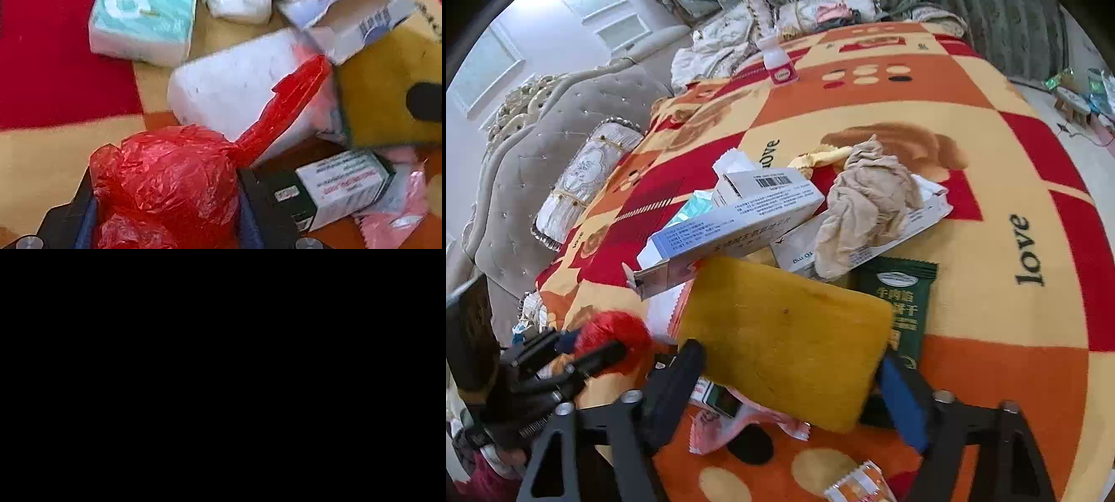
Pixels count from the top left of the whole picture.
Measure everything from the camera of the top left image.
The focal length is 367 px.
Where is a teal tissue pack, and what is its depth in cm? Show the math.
Position in the image: (144, 5)
Edge pixels: (95, 1), (194, 17)
Size in pixels = sqrt((194 - 95)^2 + (17 - 1)^2) = 100 px
Actual size: about 6.0 cm
Distance from the camera = focal length * actual size / size in pixels = 367 * 6.0 / 100 = 22.0 cm
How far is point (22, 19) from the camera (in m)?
0.235
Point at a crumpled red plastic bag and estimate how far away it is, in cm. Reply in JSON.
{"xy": [168, 196], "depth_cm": 10.3}
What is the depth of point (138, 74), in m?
0.222
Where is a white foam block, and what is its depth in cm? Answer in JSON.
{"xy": [233, 89], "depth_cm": 18.6}
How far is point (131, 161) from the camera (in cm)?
11.3
